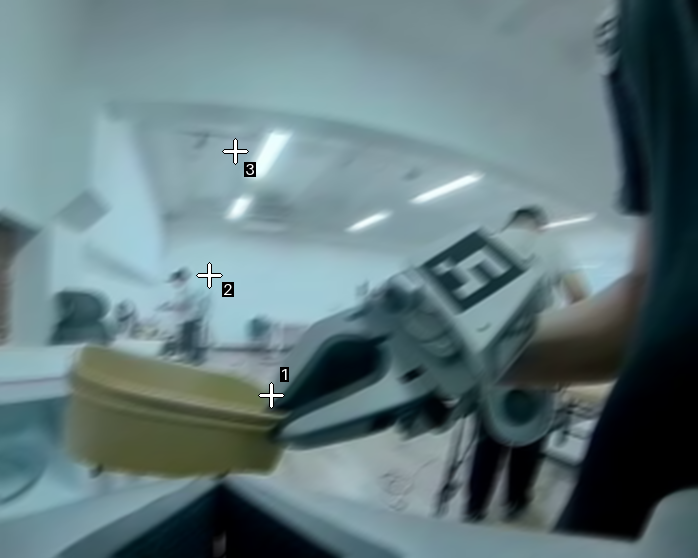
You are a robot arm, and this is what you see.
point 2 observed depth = 446 centimetres.
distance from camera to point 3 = 355 centimetres.
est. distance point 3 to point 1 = 390 centimetres.
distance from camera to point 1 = 21 centimetres.
